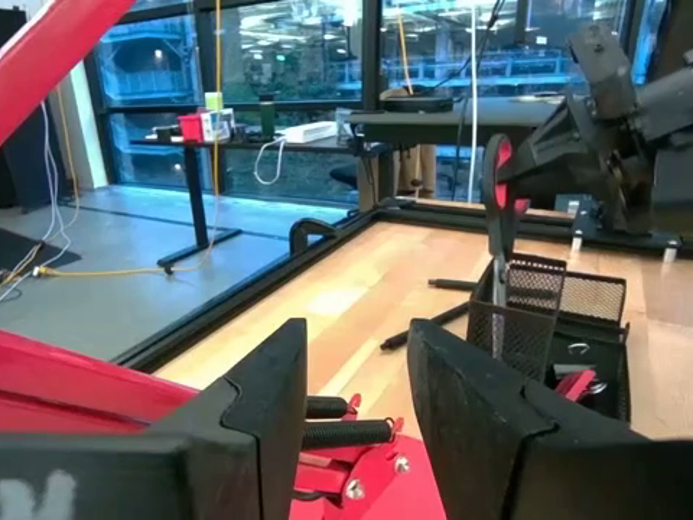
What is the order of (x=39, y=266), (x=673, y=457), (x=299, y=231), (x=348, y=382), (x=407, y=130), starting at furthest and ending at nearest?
(x=39, y=266), (x=407, y=130), (x=299, y=231), (x=348, y=382), (x=673, y=457)

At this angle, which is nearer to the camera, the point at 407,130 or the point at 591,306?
the point at 591,306

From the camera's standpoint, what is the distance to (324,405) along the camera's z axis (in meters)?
0.20

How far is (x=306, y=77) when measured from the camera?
3.44m

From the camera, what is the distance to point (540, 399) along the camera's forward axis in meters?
0.07

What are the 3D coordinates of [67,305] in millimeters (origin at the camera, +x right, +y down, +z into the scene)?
(-1471, 239, 2326)

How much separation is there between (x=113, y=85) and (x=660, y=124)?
4574mm

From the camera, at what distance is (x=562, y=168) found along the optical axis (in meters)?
0.37

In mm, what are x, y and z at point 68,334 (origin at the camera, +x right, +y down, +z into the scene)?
(-1289, 345, 2048)

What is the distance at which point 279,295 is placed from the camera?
549mm

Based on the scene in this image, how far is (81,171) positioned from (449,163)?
3336 mm

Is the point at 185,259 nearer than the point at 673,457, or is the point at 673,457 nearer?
the point at 673,457

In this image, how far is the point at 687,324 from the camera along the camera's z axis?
49.7cm

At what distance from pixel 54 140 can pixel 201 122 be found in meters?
2.32

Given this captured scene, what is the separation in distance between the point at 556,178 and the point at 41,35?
0.37m

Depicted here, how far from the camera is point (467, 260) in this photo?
2.168 ft

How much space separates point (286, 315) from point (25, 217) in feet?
13.57

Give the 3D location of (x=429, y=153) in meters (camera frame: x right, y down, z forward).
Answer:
(0.422, -0.549, 2.468)

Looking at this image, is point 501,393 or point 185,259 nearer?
point 501,393

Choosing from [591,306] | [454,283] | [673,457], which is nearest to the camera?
[673,457]

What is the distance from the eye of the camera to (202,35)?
3.58 meters

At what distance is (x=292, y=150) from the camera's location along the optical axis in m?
2.06

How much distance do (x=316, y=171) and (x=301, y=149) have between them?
1.38m
